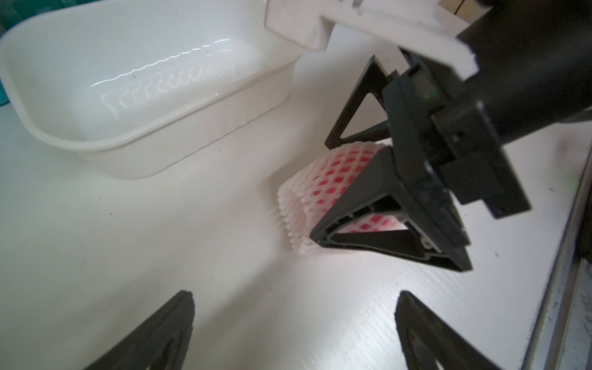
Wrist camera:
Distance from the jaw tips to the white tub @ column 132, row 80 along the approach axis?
20.4 cm.
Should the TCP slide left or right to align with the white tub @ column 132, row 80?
Left.
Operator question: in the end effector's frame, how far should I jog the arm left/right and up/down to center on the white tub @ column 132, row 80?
Left 19.0 cm, then up 8.0 cm.
